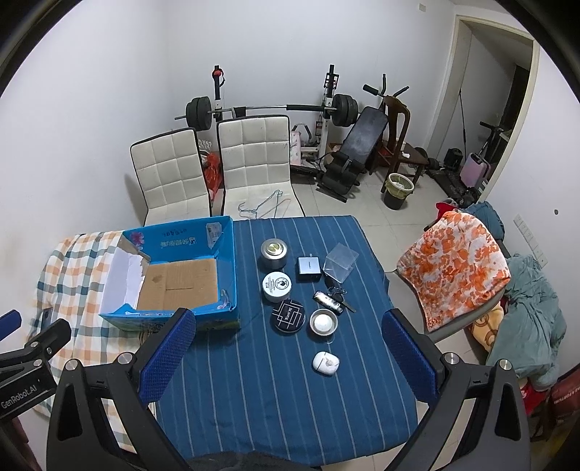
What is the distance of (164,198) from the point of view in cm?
113.0

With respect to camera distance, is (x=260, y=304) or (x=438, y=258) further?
(x=438, y=258)

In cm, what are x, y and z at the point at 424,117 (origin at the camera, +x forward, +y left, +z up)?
(196.9, -157.5, 150.7)

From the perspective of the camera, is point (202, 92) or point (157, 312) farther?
point (202, 92)

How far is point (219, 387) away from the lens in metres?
0.377

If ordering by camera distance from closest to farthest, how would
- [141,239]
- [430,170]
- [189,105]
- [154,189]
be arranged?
1. [141,239]
2. [154,189]
3. [189,105]
4. [430,170]

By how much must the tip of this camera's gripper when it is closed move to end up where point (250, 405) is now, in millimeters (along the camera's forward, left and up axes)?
(232, 81, -281)

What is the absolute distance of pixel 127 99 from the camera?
84.9cm

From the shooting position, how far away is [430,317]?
736 millimetres

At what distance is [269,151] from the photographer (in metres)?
1.147

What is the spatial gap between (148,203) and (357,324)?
1240mm

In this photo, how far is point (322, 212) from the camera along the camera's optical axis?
1.774 m

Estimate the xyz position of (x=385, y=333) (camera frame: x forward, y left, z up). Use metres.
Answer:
(0.107, -0.051, -0.047)

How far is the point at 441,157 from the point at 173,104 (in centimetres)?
325.3

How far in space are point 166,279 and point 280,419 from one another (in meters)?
0.435

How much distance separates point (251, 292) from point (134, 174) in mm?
1244

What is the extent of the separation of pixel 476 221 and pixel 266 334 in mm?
764

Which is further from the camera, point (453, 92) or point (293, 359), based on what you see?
point (453, 92)

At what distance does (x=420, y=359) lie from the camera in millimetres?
71

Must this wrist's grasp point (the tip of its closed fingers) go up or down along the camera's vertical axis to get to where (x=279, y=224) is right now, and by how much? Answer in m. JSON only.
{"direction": "up", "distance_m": 0.101}

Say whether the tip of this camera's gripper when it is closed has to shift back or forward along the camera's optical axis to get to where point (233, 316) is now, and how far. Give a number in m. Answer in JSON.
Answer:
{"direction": "forward", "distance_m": 0.274}

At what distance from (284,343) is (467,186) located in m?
2.877

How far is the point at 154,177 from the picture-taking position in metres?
1.030

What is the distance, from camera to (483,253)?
0.539 meters

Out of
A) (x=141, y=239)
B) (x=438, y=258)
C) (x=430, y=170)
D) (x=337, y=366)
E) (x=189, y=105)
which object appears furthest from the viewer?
(x=430, y=170)

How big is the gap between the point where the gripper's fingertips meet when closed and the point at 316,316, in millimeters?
376

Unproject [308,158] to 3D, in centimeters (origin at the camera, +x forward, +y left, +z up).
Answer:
(213.6, -18.1, 87.5)
